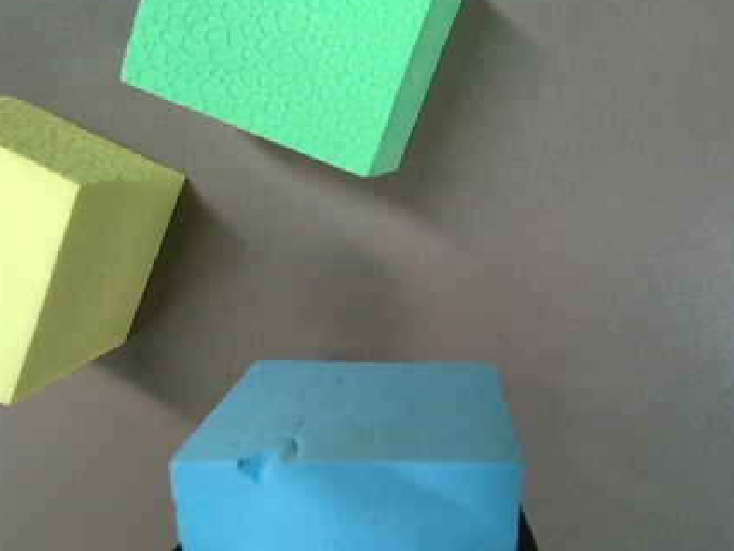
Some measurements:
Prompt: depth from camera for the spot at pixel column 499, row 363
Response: ~212 millimeters

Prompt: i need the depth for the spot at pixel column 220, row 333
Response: ~224 millimeters

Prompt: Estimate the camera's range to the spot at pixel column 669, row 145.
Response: ~194 millimeters

